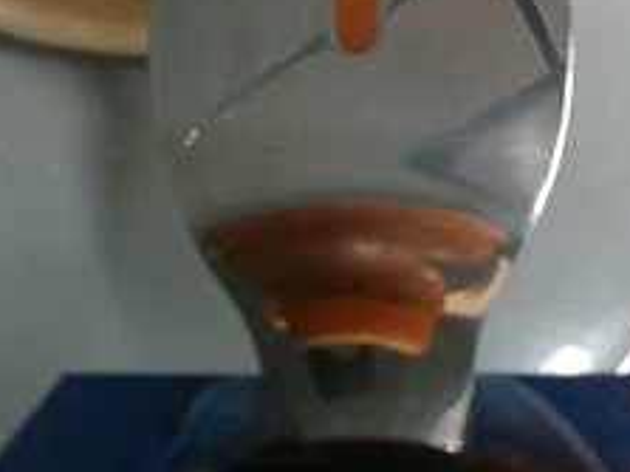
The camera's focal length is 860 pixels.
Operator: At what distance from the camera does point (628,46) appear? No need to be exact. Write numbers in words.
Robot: Fifteen centimetres
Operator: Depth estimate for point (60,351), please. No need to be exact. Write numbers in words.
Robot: Fourteen centimetres
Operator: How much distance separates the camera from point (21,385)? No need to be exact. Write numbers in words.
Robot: Fourteen centimetres
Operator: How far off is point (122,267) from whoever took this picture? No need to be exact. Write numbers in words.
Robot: Fifteen centimetres
